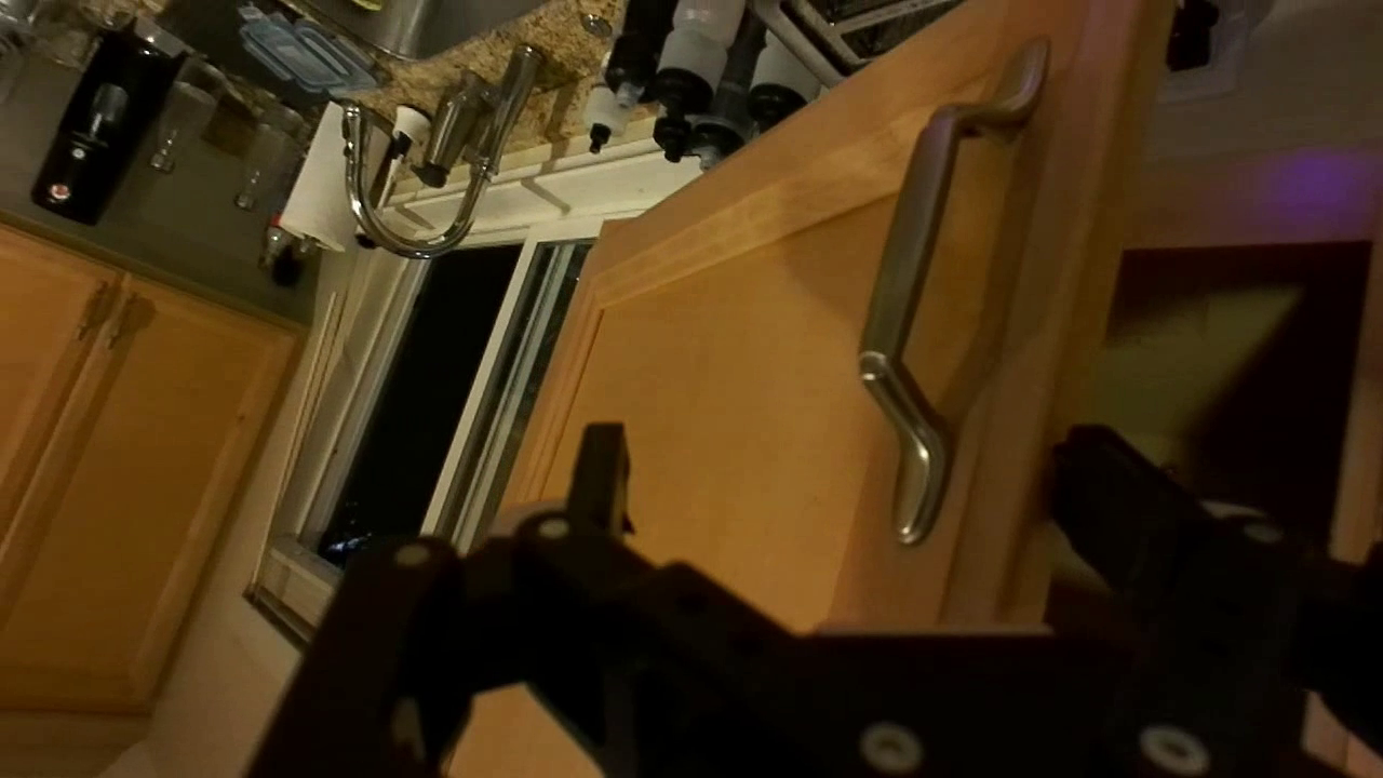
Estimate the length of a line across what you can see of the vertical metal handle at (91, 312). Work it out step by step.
True span ≈ 12.2 cm
Edges: (83, 339), (102, 281)
Span in pixels = √((102 − 83)² + (339 − 281)²) = 61 px
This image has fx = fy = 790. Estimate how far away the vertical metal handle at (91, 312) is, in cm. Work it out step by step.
Depth = focal length × true span ÷ span in pixels = 790 × 12.2 ÷ 61 = 158.0 cm
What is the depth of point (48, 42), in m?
1.667
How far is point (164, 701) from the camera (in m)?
1.698
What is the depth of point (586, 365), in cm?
52.3
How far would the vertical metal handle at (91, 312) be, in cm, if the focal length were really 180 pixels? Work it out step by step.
Depth = focal length × true span ÷ span in pixels = 180 × 12.2 ÷ 61 = 36.0 cm
